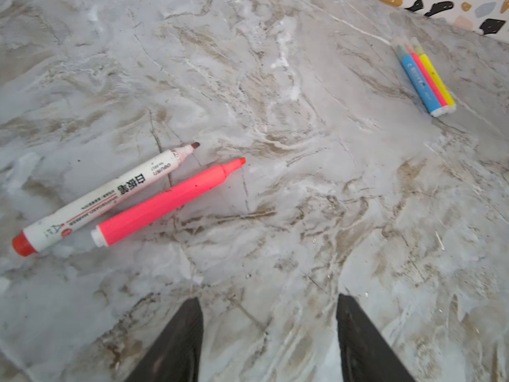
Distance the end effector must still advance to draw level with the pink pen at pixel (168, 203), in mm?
109 mm.

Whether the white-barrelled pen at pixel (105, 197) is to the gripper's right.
No.

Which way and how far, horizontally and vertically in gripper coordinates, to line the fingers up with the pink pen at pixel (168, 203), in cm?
7.4 cm left, 3.3 cm down.

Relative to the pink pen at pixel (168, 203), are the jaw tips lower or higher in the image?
Lower.

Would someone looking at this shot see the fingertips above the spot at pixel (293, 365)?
Yes.

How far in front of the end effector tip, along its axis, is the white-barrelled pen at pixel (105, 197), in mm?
98 mm.

